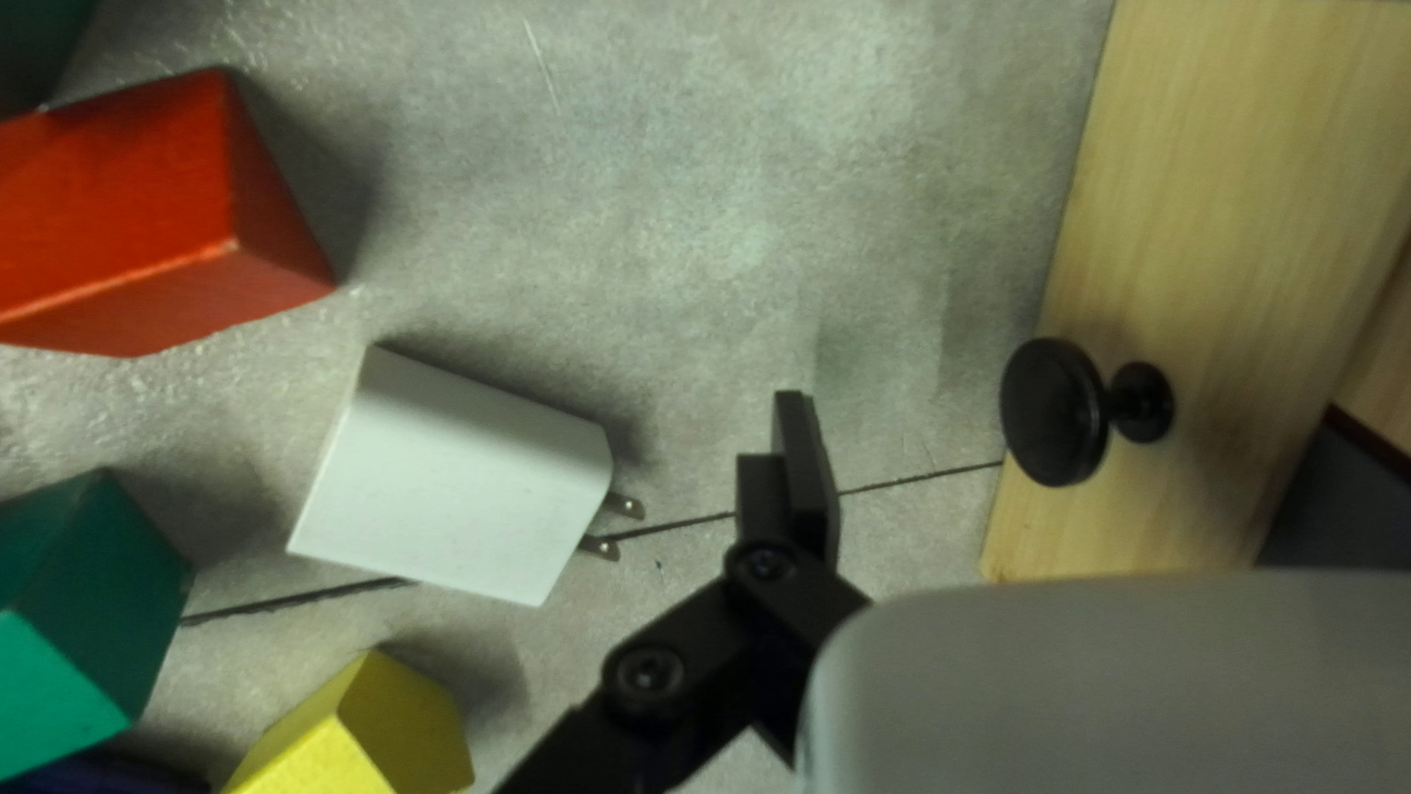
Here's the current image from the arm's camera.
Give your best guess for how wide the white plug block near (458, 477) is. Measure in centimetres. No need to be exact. About 5 centimetres across.
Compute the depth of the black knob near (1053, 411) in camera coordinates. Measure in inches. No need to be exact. 6 inches.
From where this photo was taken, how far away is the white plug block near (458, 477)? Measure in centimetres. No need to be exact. About 15 centimetres.
